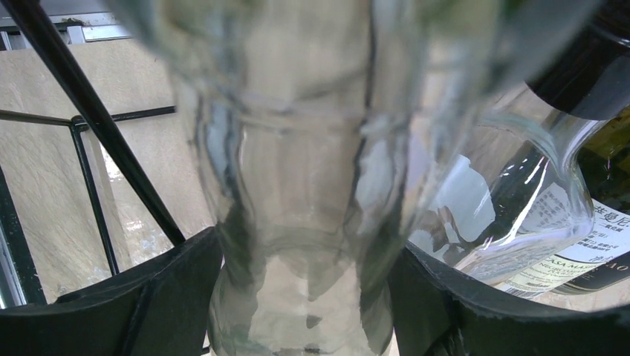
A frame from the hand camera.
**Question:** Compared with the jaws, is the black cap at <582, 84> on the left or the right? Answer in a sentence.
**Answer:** For the black cap at <582, 84>, it's right.

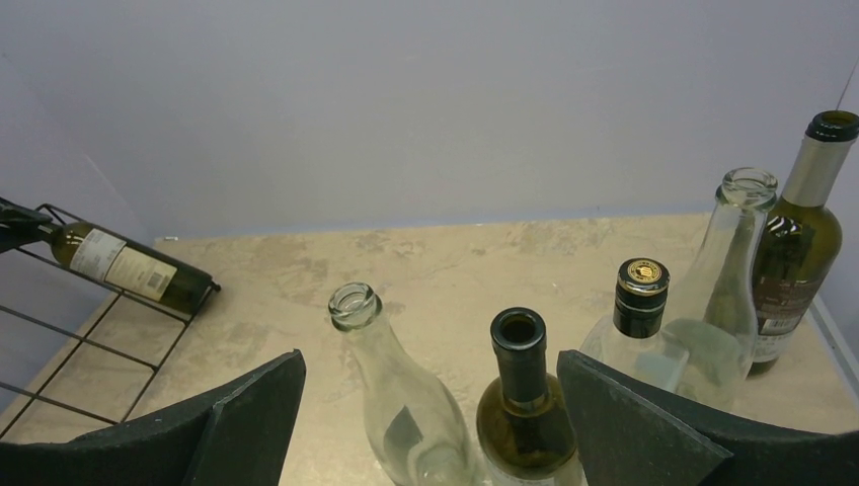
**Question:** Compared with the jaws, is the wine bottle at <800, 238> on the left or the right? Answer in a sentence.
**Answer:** For the wine bottle at <800, 238>, it's right.

